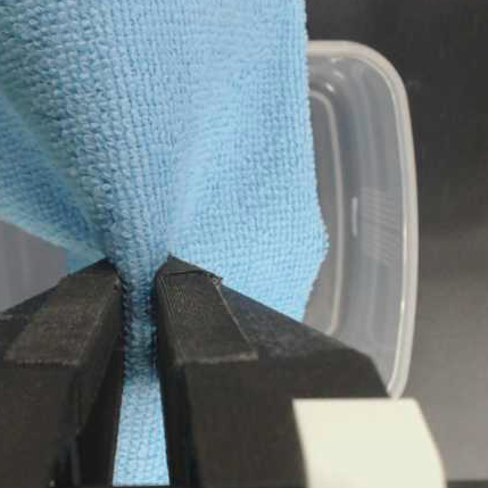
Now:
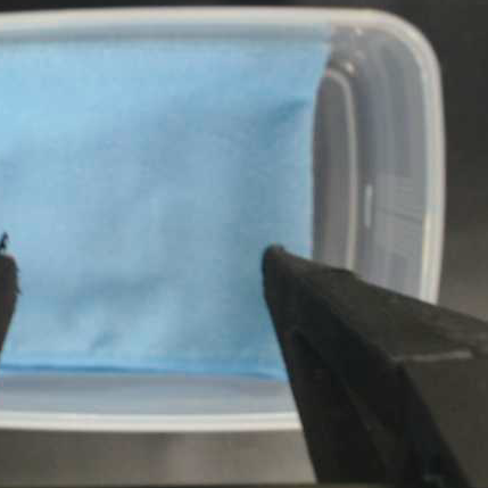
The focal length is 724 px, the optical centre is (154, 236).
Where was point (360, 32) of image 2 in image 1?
[335, 59]
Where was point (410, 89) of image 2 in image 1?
[384, 109]
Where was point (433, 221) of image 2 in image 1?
[410, 232]
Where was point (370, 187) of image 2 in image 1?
[355, 199]
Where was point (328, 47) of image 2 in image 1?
[307, 72]
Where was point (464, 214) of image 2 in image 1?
[447, 220]
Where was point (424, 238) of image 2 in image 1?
[403, 248]
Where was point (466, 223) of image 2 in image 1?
[450, 229]
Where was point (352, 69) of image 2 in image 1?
[332, 89]
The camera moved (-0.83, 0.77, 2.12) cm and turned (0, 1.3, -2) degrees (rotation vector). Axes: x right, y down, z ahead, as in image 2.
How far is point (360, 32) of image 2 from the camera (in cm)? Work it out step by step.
Same point in image 1: (335, 59)
Lens distortion: small
Corrected for the turn = (335, 59) rotated by (0, -1.3, 2) degrees = (324, 66)
Parallax in x = 324 - 360 = -36 px
Pixels from centre = 324 - 154 = 170 px
Depth = (focal length * move right - pixels from centre * move ahead) / parallax = (724 * (-0.83) - 170 * 2.12) / (-36) = (-600.92 - 360.4) / (-36) = -961.32 / (-36) = 26.7 cm
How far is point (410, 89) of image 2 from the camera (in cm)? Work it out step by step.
Same point in image 1: (384, 109)
Lens distortion: small
Corrected for the turn = (384, 109) rotated by (0, -1.3, 2) degrees = (370, 118)
Parallax in x = 370 - 410 = -40 px
Pixels from centre = 370 - 154 = 216 px
Depth = (focal length * move right - pixels from centre * move ahead) / parallax = (724 * (-0.83) - 216 * 2.12) / (-40) = (-600.92 - 457.92) / (-40) = -1058.84 / (-40) = 26.5 cm
